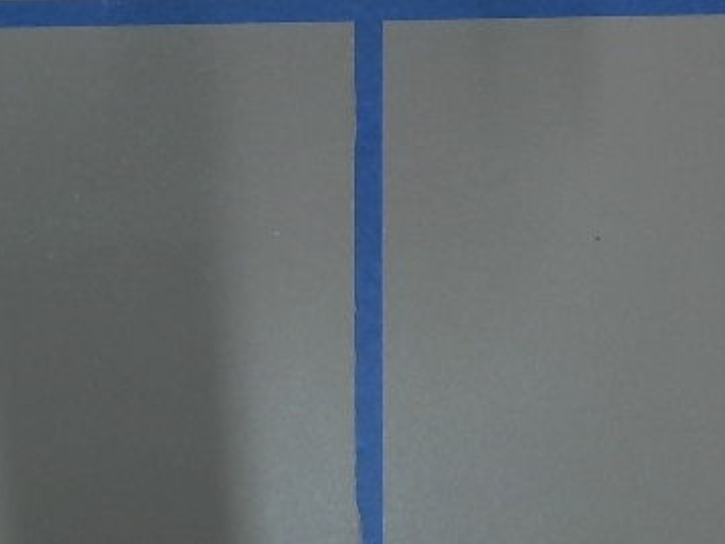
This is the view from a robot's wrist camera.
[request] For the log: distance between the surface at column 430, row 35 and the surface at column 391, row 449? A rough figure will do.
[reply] Best guess: 152 mm.
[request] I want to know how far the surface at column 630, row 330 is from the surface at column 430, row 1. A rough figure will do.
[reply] They're about 139 mm apart.
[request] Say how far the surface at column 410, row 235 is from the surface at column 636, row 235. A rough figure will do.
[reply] The distance is about 81 mm.
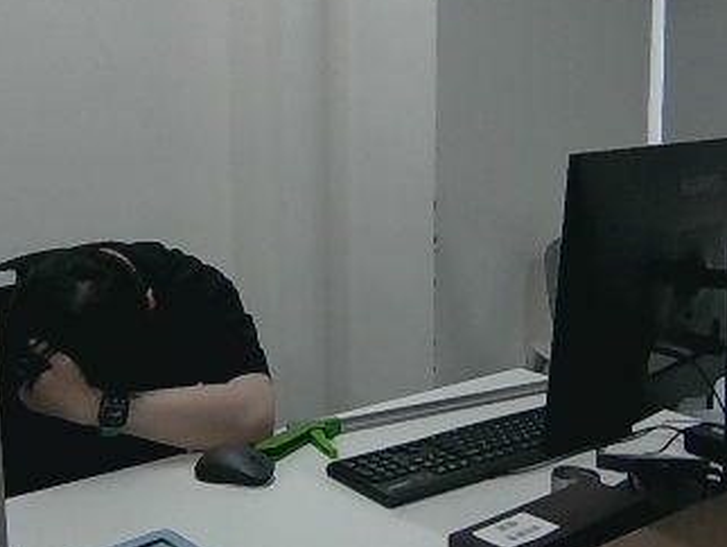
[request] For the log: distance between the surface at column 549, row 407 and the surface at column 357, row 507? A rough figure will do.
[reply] Best guess: 335 mm.
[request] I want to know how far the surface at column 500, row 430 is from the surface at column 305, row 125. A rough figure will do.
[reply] They're about 1340 mm apart.
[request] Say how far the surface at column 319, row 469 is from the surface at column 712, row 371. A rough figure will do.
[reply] The distance is about 523 mm.
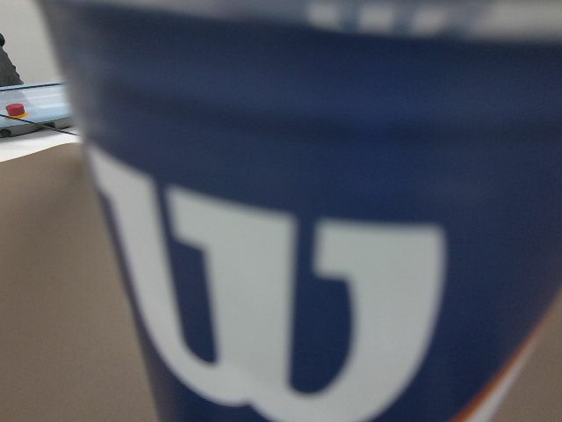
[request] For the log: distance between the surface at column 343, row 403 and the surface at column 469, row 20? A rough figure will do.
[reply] Best guess: 137 mm.
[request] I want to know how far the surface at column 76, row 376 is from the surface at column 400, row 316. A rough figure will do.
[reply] They're about 204 mm apart.
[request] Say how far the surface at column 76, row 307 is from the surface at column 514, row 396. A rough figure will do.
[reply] The distance is about 279 mm.
